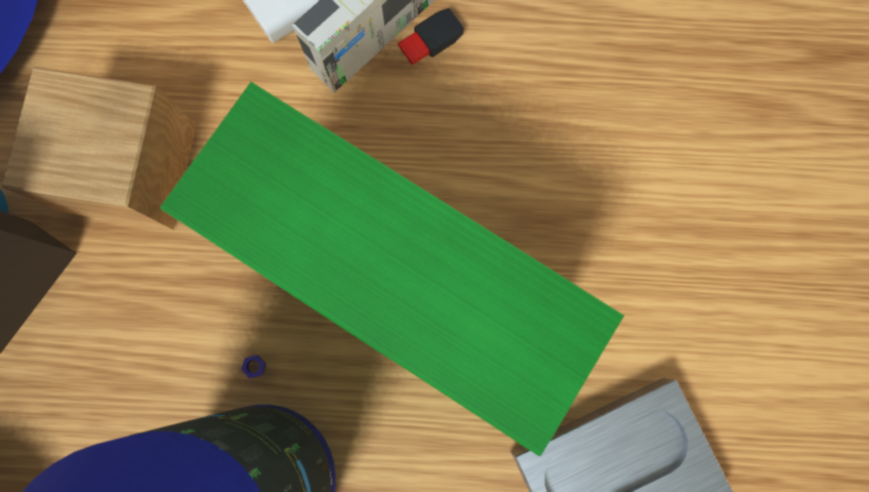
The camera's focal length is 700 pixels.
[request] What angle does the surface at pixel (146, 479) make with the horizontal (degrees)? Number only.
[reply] 63
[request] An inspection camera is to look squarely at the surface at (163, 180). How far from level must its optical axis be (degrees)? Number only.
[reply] 0
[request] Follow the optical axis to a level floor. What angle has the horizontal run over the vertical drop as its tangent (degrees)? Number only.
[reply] 9
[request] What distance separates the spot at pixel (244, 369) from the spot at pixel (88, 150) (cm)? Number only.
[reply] 11.8
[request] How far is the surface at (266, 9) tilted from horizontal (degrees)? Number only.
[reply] 0
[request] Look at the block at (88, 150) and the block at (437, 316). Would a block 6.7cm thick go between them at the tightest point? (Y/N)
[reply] N.
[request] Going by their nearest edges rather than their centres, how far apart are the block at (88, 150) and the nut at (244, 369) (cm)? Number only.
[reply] 7.3
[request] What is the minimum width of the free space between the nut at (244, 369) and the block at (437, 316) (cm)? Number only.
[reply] 3.6
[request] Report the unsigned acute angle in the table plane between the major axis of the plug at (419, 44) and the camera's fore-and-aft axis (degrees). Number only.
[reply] 54
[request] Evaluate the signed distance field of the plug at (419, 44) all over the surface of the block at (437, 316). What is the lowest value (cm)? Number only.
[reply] 7.6
